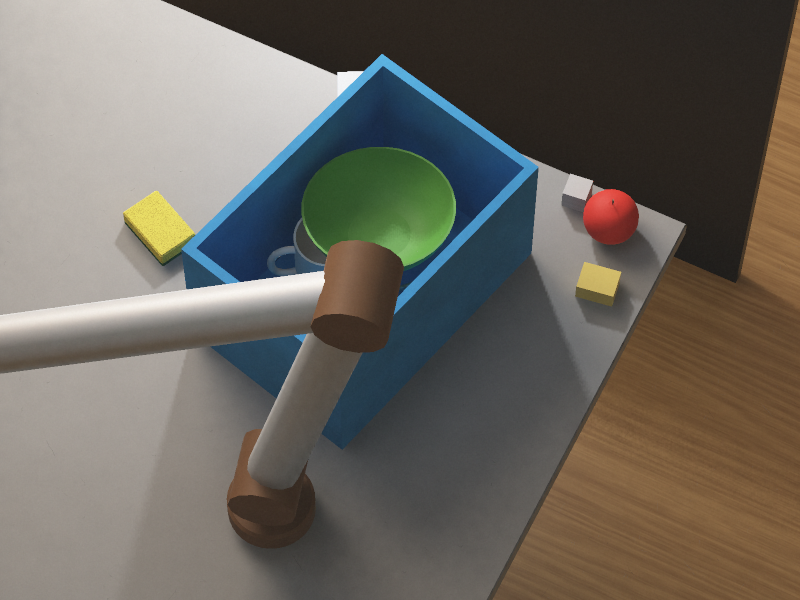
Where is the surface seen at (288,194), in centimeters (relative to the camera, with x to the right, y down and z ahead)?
(-14.3, -13.5, 376.8)

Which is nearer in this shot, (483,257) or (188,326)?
(188,326)

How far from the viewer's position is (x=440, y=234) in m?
3.736

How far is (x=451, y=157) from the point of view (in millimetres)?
3813

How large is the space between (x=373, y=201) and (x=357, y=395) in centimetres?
28.2

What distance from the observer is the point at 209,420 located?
3763 mm

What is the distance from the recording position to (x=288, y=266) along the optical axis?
3.868 m

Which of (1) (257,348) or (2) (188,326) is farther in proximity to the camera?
(1) (257,348)

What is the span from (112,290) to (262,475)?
0.434 m

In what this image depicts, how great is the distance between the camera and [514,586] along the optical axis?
4.347 meters

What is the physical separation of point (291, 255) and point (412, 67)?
72.7 centimetres

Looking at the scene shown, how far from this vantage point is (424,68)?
4.504 m

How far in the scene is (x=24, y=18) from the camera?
13.318ft

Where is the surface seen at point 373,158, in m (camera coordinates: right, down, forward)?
(-0.034, -0.183, 3.789)

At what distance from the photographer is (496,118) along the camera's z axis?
4.525m

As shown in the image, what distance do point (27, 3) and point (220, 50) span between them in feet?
0.921
